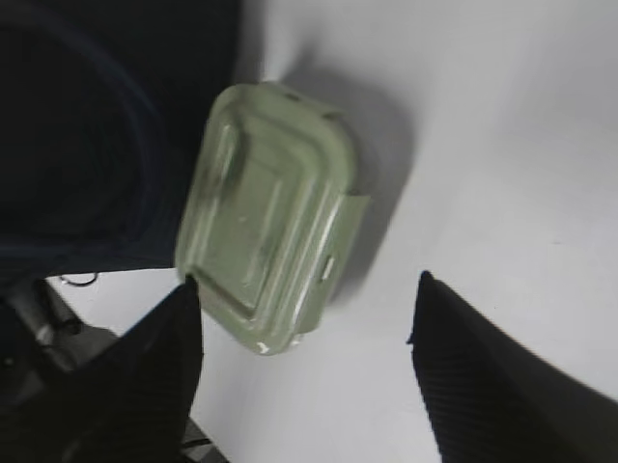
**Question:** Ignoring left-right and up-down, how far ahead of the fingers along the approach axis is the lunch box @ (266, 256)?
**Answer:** 12.3 cm

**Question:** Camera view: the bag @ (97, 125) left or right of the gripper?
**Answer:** Left

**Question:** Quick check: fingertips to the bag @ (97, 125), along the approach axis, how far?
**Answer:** 14.3 cm

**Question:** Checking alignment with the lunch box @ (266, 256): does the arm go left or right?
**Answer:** Left

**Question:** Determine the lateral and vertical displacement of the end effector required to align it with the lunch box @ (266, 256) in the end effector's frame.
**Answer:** 2.0 cm left, then 5.3 cm down

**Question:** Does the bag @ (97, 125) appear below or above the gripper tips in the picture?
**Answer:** Above

